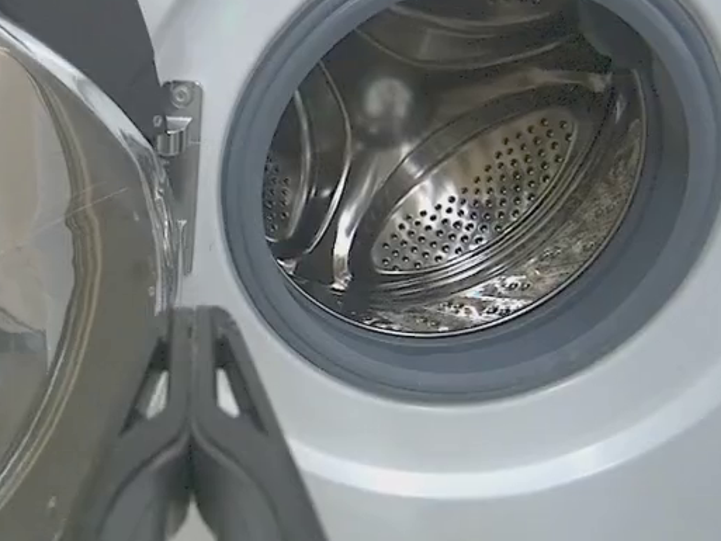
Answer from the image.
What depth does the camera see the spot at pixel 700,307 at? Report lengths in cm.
55.2 cm
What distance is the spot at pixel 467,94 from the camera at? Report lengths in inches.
33.2 in
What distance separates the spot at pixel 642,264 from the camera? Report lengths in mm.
542 mm
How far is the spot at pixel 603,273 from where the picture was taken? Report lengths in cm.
56.6 cm
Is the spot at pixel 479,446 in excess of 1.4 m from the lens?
No
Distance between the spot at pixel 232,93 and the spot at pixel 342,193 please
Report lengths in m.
0.430 m
